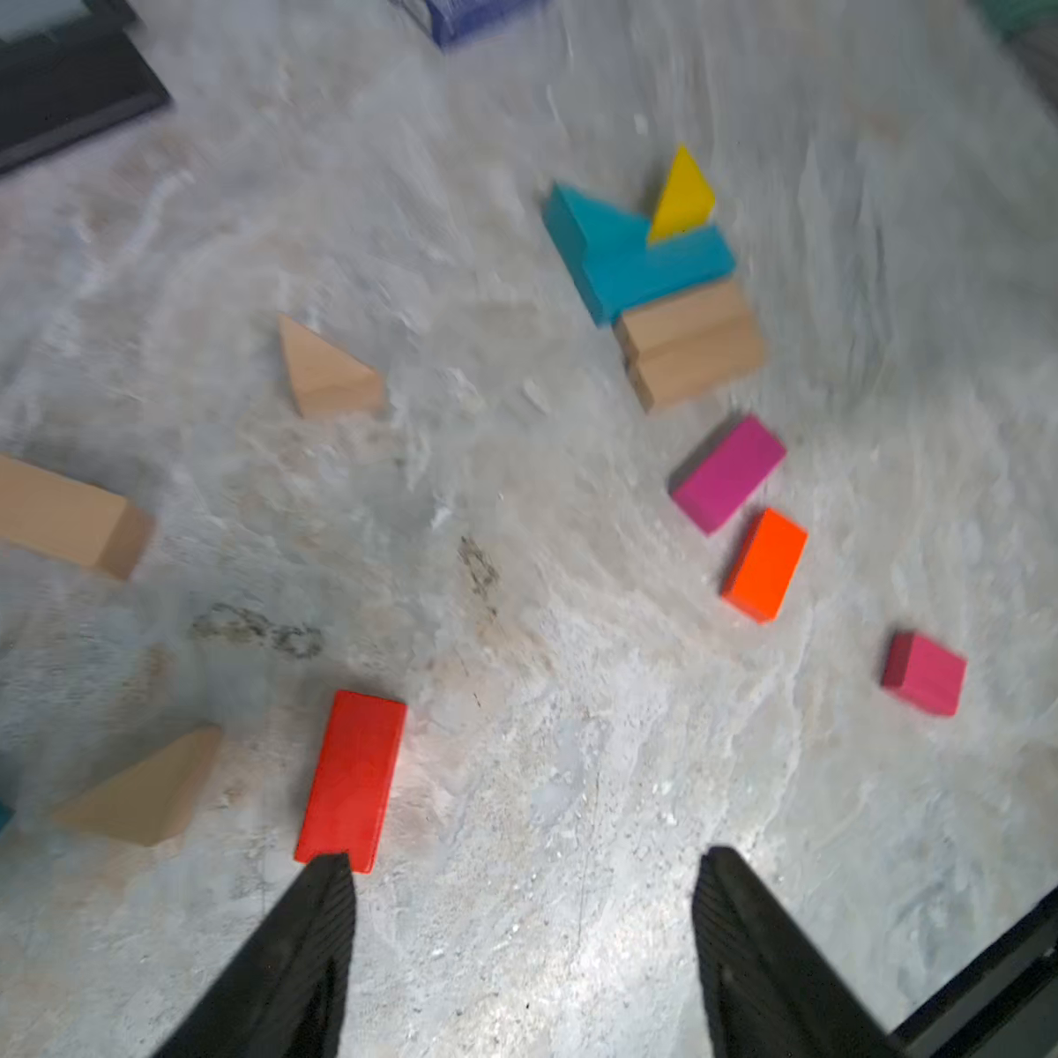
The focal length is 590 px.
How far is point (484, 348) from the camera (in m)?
0.313
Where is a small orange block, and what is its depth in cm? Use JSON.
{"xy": [757, 585], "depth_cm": 29.0}
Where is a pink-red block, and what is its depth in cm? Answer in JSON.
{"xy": [922, 666], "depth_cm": 29.0}
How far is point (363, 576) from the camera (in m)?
0.273
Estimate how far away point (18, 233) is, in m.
0.289
